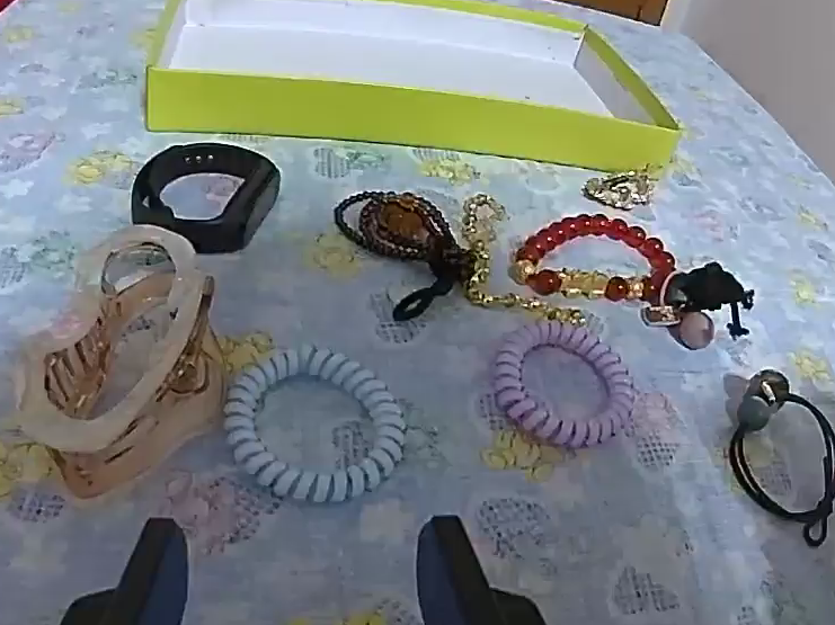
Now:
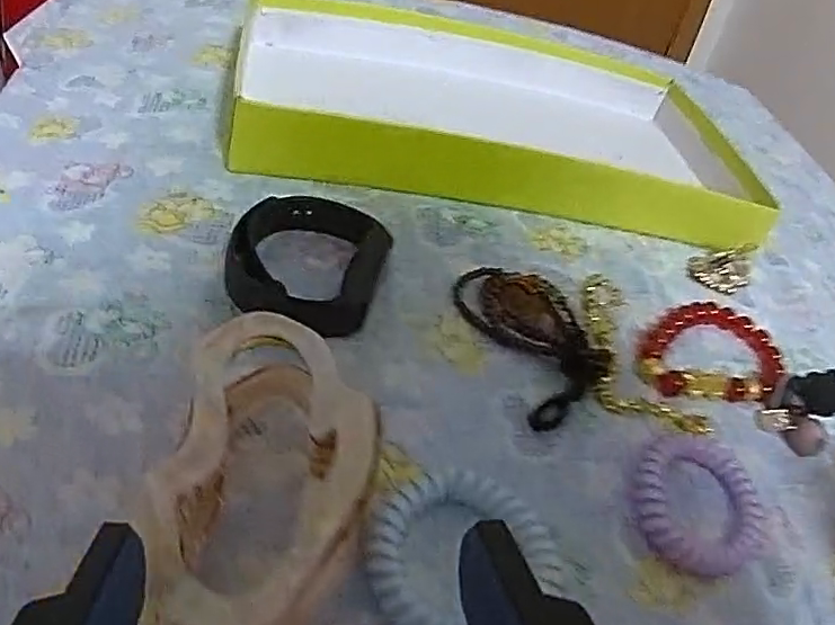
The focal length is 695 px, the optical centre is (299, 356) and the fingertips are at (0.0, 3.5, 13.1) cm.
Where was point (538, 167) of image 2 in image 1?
[438, 108]
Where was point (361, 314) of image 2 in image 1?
[241, 232]
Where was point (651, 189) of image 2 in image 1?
[553, 121]
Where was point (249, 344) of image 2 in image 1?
[127, 246]
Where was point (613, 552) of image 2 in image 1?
[468, 423]
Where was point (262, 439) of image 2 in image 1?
[148, 331]
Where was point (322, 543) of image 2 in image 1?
[155, 385]
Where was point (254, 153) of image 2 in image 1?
[169, 113]
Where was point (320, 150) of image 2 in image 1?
[227, 105]
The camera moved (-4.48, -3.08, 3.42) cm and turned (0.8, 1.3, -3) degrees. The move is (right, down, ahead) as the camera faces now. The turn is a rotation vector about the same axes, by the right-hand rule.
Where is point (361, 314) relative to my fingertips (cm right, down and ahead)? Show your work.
Match in image 1: (241, 232)
Lens distortion: small
Without the rotation = (241, 232) rotated by (-0.8, -1.3, 3) degrees = (232, 238)
Shift in x = 232 − 361 = -129 px
Pixels from centre = 232 − 299 = -67 px
Depth = (focal length × move right − pixels from centre × move ahead) ÷ shift = (695 × (-4.48) − (-67) × 3.42) ÷ (-129) = (-3113.6 − (-229.14)) ÷ (-129) = -2884.46 ÷ (-129) = 22.4 cm
Right of the camera = (x − centre x) × depth ÷ focal length = (361 − 299) × 22.4 ÷ 695 = 2.0 cm
Down from the camera = (y − centre y) × depth ÷ focal length = (314 − 356) × 22.4 ÷ 695 = -1.4 cm
From the fingertips = (right, down, depth) − fingertips = (2.0, -1.4, 22.4) − (0.0, 3.5, 13.1) = (2.0, -4.9, 9.3) cm
Is that point where the fingertips would close? no
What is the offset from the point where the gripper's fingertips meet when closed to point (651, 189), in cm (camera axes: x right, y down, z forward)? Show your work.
Match in image 1: (553, 121)
Lens distortion: too large to triangulate
Depth ≈ 29.1 cm
Right of the camera ≈ 16.7 cm
Down from the camera ≈ -7.9 cm
From the fingertips = (right, down, depth) − fingertips = (16.7, -7.9, 29.1) − (0.0, 3.5, 13.1) = (16.7, -11.4, 16.0) cm
Is that point where the fingertips would close? no
